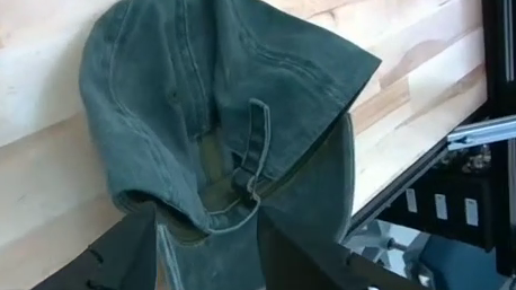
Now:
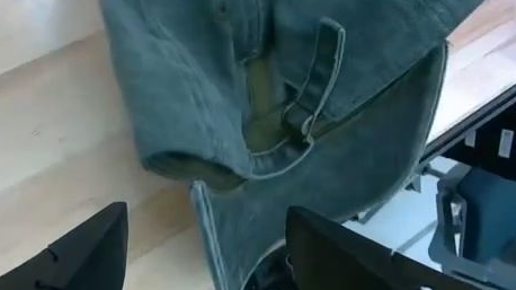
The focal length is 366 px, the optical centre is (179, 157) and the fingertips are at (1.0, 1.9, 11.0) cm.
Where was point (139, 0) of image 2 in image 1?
[108, 88]
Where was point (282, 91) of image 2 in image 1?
[230, 161]
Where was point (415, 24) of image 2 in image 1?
[318, 100]
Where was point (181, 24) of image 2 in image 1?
[142, 106]
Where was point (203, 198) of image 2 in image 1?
[165, 239]
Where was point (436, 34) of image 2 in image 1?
[335, 107]
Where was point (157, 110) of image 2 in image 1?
[123, 159]
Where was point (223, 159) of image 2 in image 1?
[179, 204]
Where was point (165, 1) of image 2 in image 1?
[128, 89]
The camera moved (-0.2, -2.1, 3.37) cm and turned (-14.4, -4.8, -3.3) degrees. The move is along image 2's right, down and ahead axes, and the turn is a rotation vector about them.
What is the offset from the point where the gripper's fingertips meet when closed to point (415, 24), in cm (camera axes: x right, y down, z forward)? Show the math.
Match in image 1: (318, 100)
Lens distortion: small
With the camera's turn undone = (318, 100) rotated by (14.4, 4.8, 3.3) degrees = (373, 6)
Shift in x = 373 - 415 = -42 px
Pixels from centre = 373 - 179 = 194 px
Depth = (focal length × move right - pixels from centre × move ahead) / shift = (366 × (-0.2) - 194 × 3.37) / (-42) = (-73.2 - 653.78) / (-42) = -726.98 / (-42) = 17.3 cm
Right of the camera ≈ 11.3 cm
Down from the camera ≈ -6.4 cm
Offset = (right, down, depth) - fingertips = (11.3, -6.4, 17.3) - (1.0, 1.9, 11.0) = (10.3, -8.3, 6.3) cm
Would closing now pinch that exact spot? no
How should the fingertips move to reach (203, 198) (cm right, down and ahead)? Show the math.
Match in image 1: (165, 239)
Lens distortion: small
With the camera's turn undone = (165, 239) rotated by (14.4, 4.8, 3.3) degrees = (194, 146)
Shift in y = 146 - 198 = -52 px
Pixels from centre = 146 - 157 = -11 px
Depth = (focal length × move down - pixels from centre × move ahead) / shift = (366 × (-2.1) - (-11) × 3.37) / (-52) = (-768.6 - (-37.07)) / (-52) = -731.53 / (-52) = 14.1 cm
Right of the camera = (x - centre x) × depth / focal length = (203 - 179) × 14.1 / 366 = 0.9 cm
Down from the camera = (y - centre y) × depth / focal length = (198 - 157) × 14.1 / 366 = 1.6 cm
Offset = (right, down, depth) - fingertips = (0.9, 1.6, 14.1) - (1.0, 1.9, 11.0) = (-0.1, -0.3, 3.1) cm
Would closing now pinch that exact spot? no
